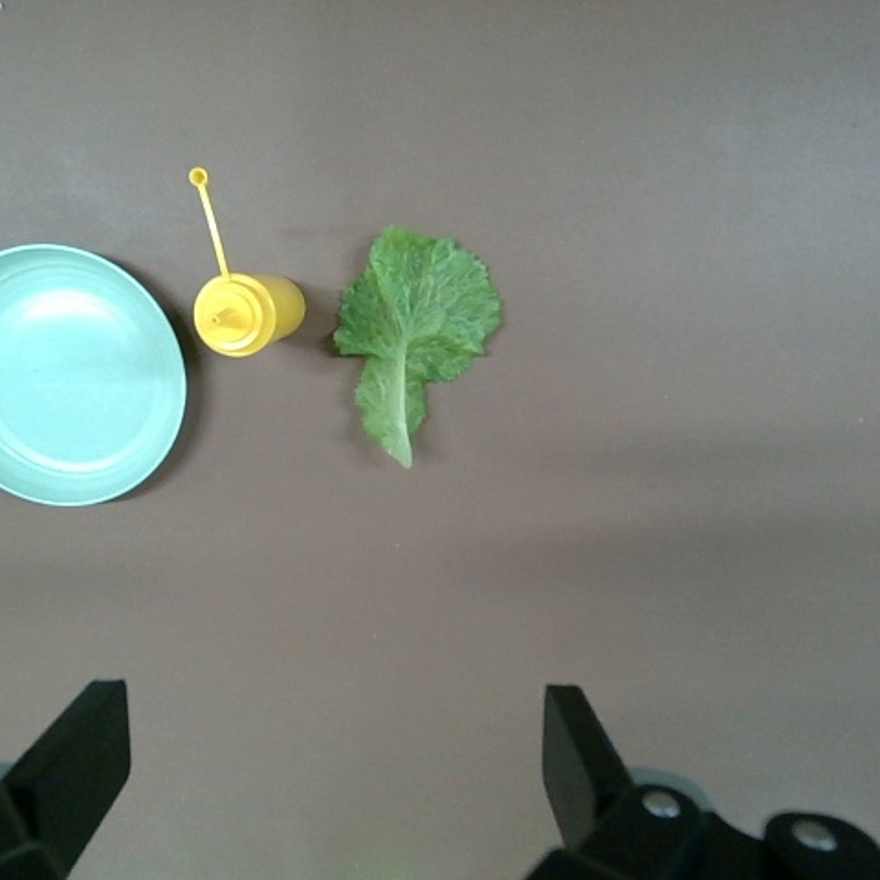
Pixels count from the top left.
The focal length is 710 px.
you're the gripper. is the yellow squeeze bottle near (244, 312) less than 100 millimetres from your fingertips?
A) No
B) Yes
A
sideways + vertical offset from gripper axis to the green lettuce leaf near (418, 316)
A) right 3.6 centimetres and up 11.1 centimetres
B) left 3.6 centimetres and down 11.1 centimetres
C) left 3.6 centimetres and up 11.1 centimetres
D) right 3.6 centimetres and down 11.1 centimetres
A
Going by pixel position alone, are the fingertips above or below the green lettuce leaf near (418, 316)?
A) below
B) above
A
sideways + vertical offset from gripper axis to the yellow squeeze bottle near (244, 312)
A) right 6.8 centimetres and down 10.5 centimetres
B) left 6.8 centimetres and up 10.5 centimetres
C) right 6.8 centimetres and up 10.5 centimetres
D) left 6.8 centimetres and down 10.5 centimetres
B
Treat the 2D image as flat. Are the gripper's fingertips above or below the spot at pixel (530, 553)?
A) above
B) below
B
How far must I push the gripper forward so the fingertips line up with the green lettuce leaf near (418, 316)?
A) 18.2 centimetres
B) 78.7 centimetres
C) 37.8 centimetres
C
